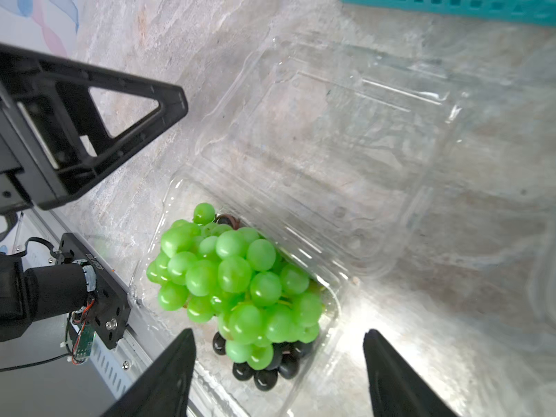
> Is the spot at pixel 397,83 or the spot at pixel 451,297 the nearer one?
spot at pixel 451,297
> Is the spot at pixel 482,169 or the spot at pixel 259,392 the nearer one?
spot at pixel 482,169
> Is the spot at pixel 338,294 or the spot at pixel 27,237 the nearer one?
spot at pixel 338,294
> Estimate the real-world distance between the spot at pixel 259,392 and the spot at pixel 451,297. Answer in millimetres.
185
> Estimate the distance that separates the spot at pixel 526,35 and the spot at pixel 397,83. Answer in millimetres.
76
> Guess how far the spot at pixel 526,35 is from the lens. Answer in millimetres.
142
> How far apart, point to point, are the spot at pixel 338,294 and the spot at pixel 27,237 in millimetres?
664
